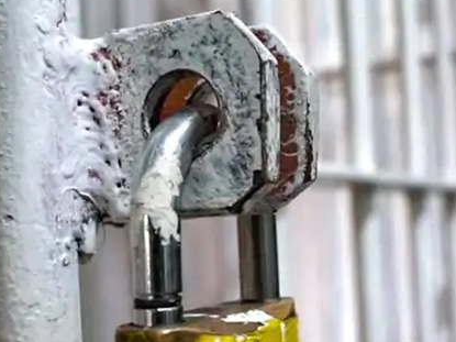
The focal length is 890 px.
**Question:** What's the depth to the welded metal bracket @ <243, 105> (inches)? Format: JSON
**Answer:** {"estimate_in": 7.0}

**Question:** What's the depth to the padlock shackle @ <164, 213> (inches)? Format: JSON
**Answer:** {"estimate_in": 6.8}

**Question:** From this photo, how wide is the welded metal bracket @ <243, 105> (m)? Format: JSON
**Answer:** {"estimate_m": 0.051}

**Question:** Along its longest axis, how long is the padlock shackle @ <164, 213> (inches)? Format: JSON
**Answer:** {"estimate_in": 1.7}

